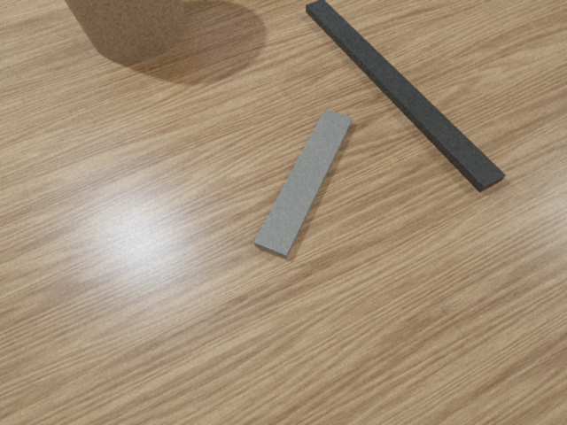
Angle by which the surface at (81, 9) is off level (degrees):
87°
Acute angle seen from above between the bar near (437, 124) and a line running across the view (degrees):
62°
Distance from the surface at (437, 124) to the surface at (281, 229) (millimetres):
139 millimetres
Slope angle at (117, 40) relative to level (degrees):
86°
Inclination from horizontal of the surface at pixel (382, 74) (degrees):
1°
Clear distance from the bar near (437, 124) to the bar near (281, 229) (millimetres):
39 millimetres
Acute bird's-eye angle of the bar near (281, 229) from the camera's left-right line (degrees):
66°
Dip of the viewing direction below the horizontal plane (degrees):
61°
